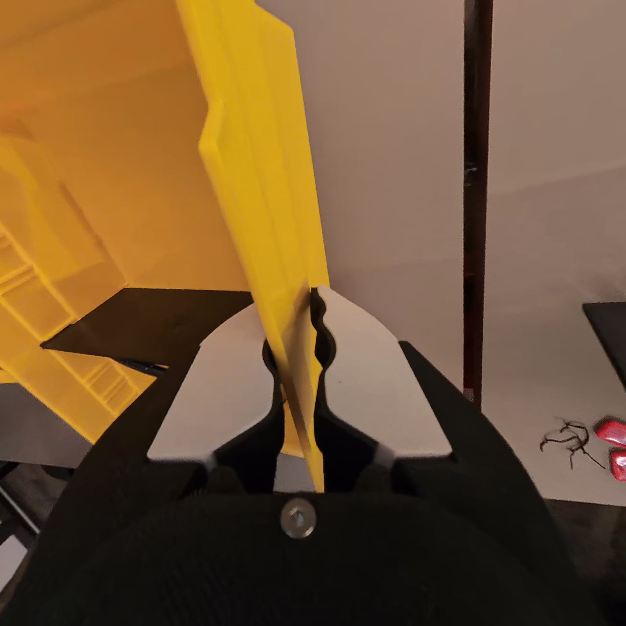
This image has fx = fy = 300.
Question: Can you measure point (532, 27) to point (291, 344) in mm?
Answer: 234

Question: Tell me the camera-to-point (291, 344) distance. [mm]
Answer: 113

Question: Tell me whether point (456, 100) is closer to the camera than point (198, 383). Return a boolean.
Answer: false

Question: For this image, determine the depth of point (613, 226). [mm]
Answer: 217

